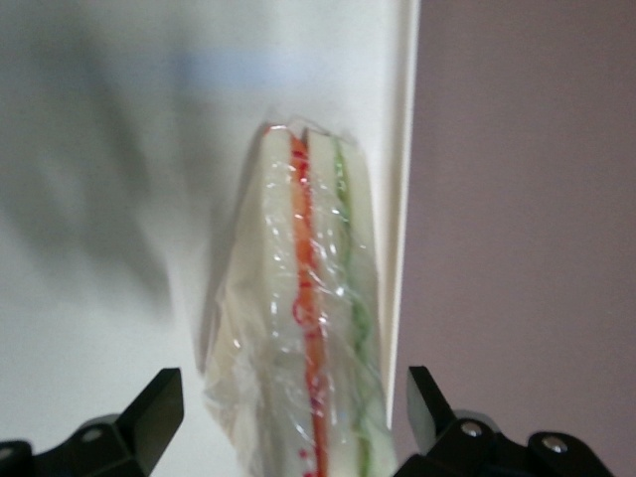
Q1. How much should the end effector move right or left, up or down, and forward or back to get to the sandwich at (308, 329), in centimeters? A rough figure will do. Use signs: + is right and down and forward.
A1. (0, -2, -1)

